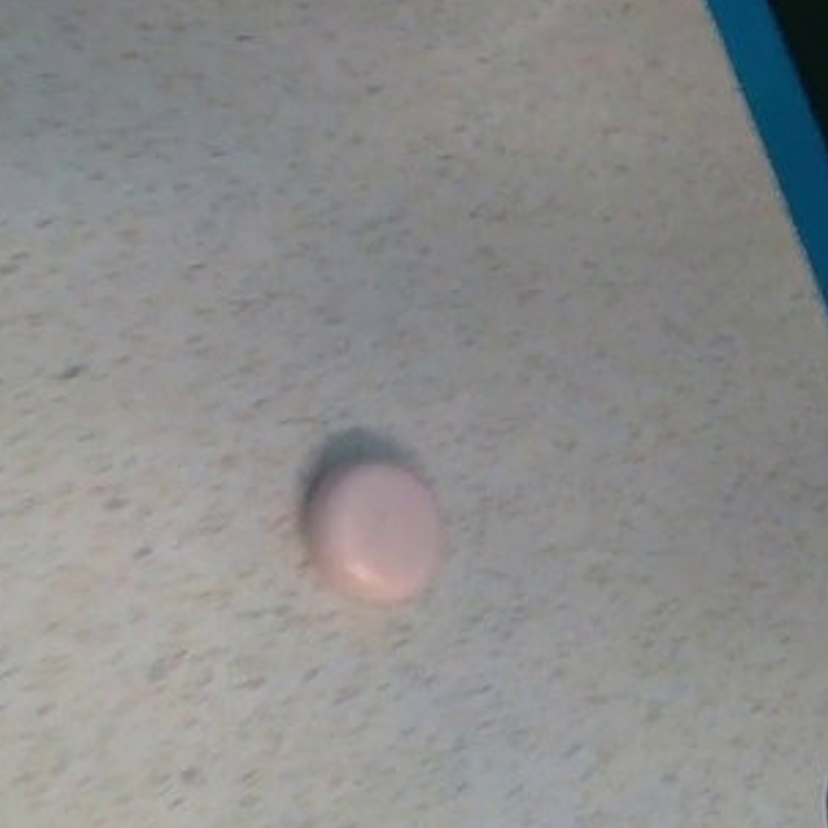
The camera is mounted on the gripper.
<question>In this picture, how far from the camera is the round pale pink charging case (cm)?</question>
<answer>35.0</answer>
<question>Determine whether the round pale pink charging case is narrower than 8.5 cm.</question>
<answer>Yes.</answer>
